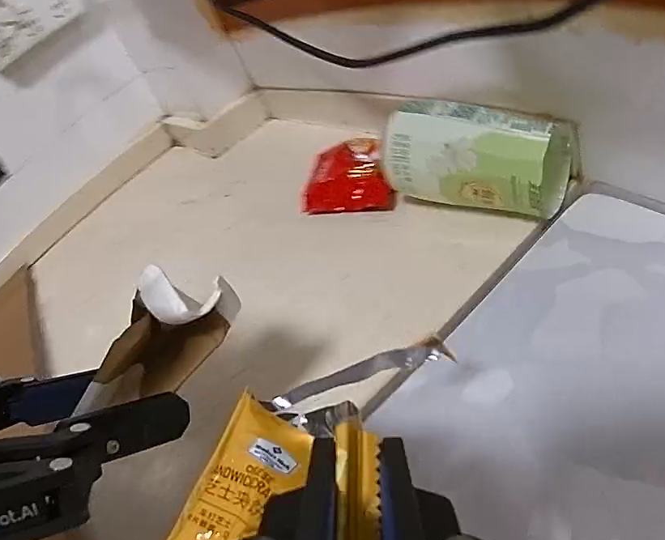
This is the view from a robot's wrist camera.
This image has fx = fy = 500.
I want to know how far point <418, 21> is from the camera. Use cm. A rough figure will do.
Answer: Maybe 29 cm.
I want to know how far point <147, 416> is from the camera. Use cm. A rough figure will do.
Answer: Maybe 16 cm.
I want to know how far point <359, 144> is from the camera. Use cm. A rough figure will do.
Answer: Maybe 37 cm.
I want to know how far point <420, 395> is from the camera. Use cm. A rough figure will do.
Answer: Maybe 22 cm.
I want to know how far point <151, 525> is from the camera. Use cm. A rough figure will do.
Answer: Maybe 22 cm.
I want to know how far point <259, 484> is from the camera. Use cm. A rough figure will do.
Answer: Maybe 12 cm.
